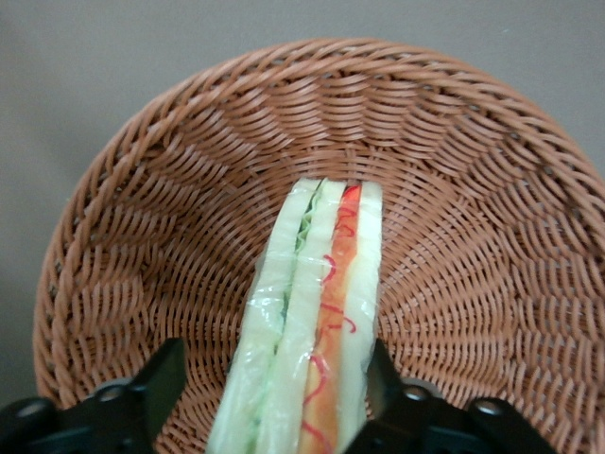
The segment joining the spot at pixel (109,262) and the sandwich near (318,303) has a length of 11.6 cm.
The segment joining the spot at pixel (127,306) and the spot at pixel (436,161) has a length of 19.1 cm.
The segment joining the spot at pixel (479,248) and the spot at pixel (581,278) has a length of 5.0 cm.
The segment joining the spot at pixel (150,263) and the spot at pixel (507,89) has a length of 20.0 cm.
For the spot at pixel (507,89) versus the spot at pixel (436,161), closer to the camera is the spot at pixel (507,89).
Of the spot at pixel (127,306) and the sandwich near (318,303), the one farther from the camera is the spot at pixel (127,306).
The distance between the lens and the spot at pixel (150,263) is 20.8 cm.
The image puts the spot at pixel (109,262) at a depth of 18.8 cm.
